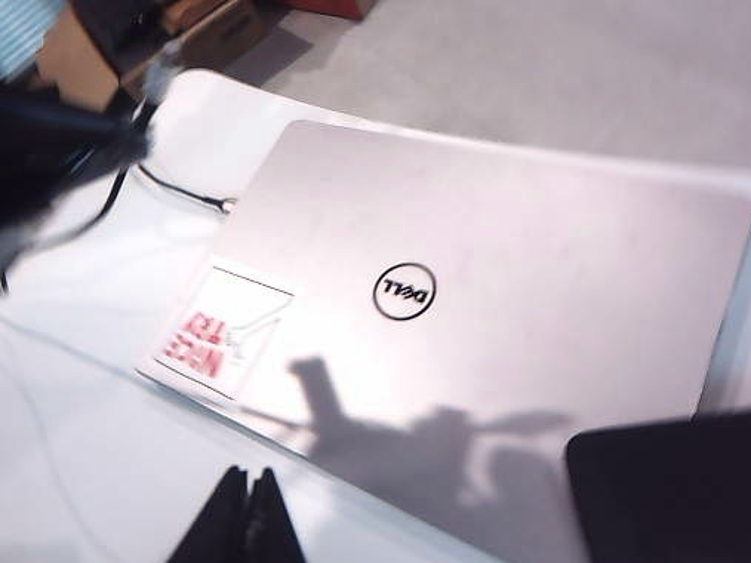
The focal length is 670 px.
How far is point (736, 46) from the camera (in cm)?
126.0
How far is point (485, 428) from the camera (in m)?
0.347
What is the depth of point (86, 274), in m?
0.560
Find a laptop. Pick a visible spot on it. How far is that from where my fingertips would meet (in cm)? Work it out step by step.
Where the fingertips would meet: pixel (253, 497), depth ≈ 9.6 cm
Laptop: pixel (415, 310), depth ≈ 40.0 cm
Forward = object depth − fingertip depth = 40.0 − 9.6 = 30.4 cm
Right of the fingertips ≈ 6.8 cm
Down from the fingertips ≈ 0.8 cm
Straight-line distance = √(forward² + right² + down²) = √(30.4² + 6.8² + 0.8²) = 31.2 cm
